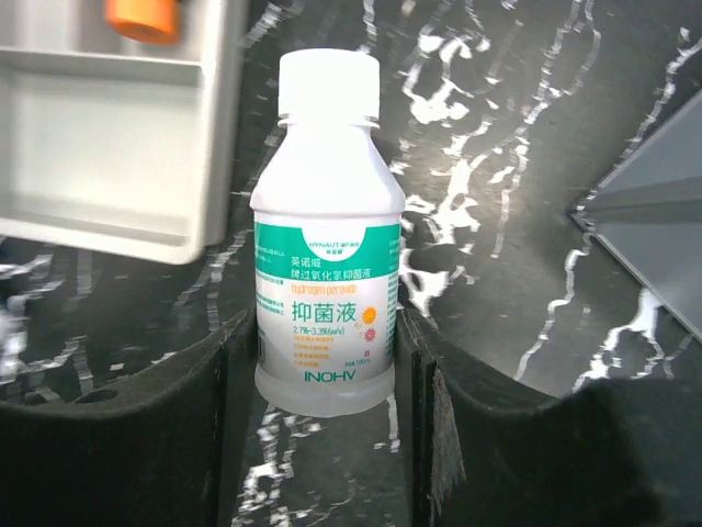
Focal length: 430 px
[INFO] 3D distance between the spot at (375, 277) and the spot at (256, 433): 15.6 centimetres.
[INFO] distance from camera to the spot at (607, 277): 19.4 centimetres.
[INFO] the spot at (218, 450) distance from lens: 8.8 centimetres.
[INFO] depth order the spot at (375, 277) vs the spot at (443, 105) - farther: The spot at (443, 105).
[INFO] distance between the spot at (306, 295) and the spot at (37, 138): 22.2 centimetres.
